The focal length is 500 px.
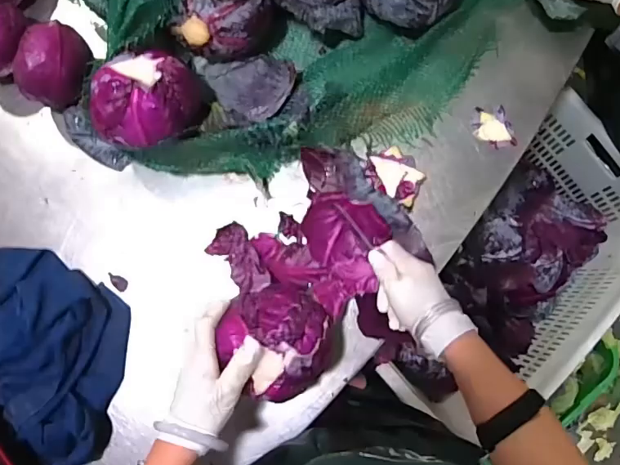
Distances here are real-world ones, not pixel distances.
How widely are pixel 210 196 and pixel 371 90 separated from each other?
229mm

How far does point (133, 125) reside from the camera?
0.503 m

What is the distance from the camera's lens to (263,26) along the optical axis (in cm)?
55.9

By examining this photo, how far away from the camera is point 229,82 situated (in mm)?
600

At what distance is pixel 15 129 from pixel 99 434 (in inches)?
16.75

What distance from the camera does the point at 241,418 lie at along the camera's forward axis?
0.544 m

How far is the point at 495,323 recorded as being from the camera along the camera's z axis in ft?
3.007

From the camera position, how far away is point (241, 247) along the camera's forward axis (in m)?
0.558

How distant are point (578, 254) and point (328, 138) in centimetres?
69.6

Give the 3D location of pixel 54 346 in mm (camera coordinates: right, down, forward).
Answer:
(-301, 142, 534)

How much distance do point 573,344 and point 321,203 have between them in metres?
0.561

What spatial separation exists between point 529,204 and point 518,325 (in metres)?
0.255

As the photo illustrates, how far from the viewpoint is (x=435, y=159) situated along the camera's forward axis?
1.927 feet

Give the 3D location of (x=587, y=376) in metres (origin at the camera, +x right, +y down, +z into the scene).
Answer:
(0.652, 0.340, 1.010)

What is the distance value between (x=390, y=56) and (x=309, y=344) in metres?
0.352

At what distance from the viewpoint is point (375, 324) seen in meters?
0.527

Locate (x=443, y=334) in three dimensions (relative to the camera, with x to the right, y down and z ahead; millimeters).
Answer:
(128, 97, 462)

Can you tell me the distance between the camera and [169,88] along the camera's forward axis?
50.1 centimetres
